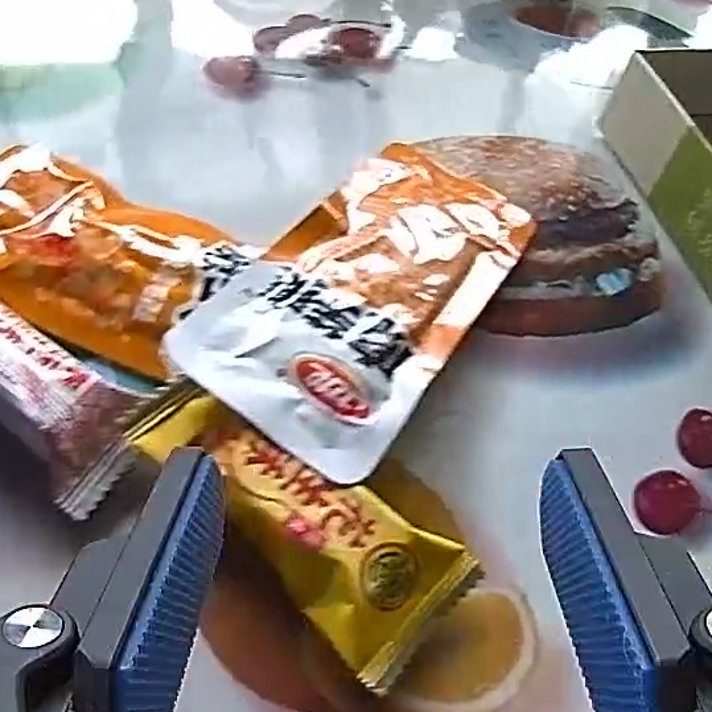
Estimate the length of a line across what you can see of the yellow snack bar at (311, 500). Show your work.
Physical span ≈ 6.6 cm
Edges: (226, 409), (431, 628)
Span in the image = √((431 − 226)² + (628 − 409)²) = 300 px
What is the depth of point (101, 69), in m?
0.263
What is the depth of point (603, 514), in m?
0.100
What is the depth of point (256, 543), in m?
0.166
